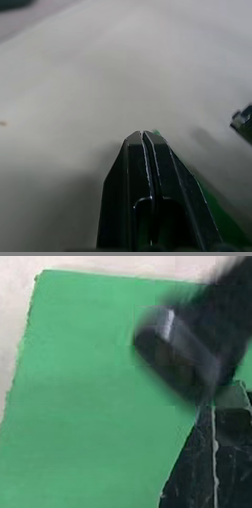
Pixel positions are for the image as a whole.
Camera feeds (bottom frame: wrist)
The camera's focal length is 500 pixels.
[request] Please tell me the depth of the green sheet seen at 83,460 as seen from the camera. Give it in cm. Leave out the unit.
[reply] 10.6
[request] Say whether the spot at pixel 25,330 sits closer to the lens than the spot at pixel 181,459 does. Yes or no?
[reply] no
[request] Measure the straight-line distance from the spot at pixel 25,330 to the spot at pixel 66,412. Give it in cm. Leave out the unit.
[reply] 2.6
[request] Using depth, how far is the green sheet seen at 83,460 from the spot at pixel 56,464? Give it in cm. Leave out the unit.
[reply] 0.6
